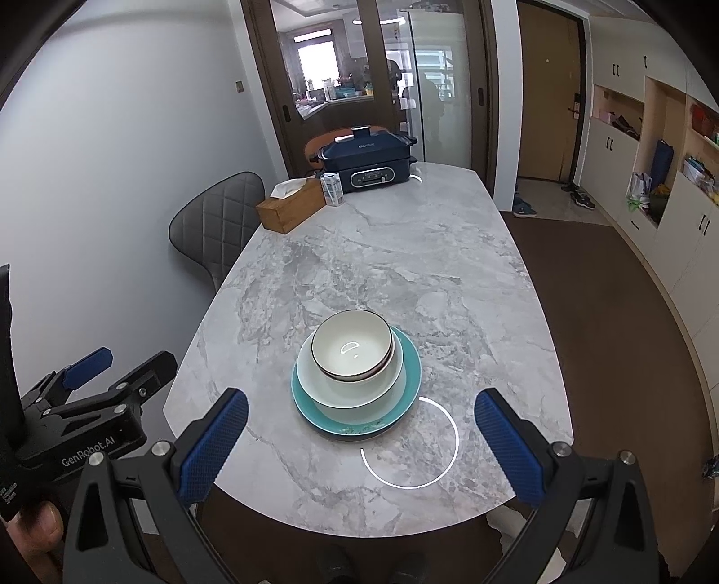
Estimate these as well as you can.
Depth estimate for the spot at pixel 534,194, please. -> 249.9 cm.
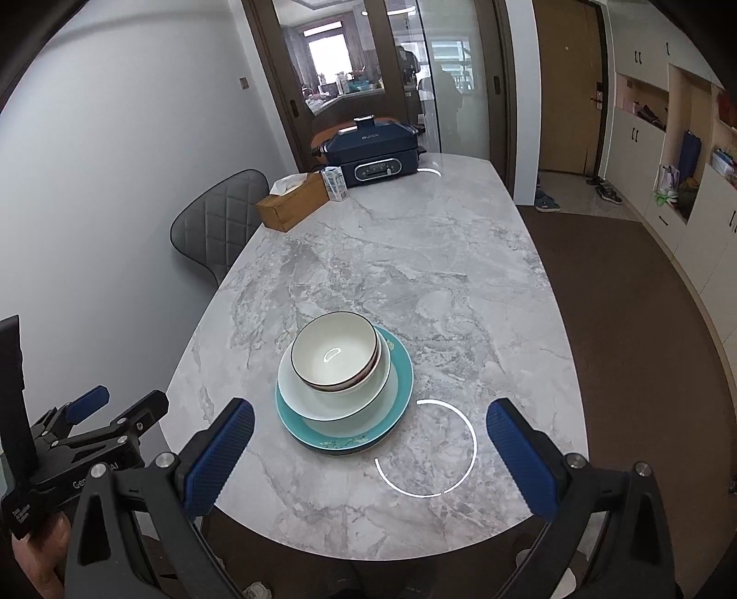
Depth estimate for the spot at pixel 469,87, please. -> 155.4 cm.
